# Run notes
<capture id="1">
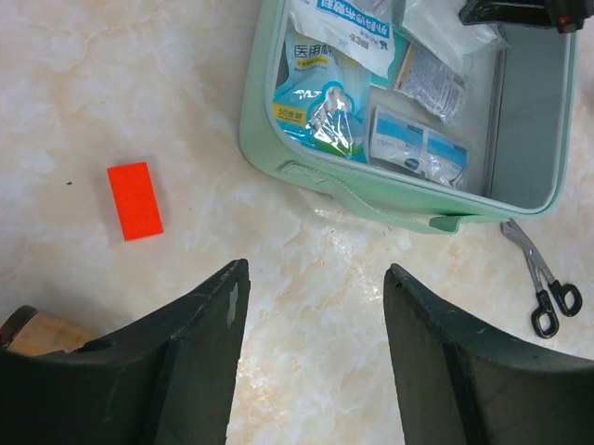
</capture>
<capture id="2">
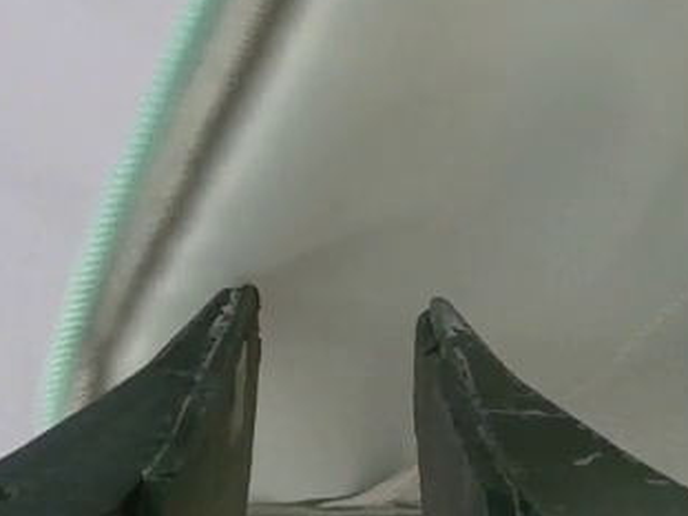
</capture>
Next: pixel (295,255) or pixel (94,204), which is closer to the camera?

Pixel (295,255).

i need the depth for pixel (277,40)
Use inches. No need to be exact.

5 inches.

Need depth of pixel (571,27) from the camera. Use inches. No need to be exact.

6 inches.

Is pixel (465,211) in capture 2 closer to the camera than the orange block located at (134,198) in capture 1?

Yes.

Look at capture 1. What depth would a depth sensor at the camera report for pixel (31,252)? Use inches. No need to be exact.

11 inches.

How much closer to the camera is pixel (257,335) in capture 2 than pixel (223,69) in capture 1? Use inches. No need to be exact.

7 inches.

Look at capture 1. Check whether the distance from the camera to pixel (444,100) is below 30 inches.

Yes.

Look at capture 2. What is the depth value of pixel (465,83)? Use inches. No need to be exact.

6 inches.

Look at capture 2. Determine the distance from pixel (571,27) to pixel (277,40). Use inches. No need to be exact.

2 inches.

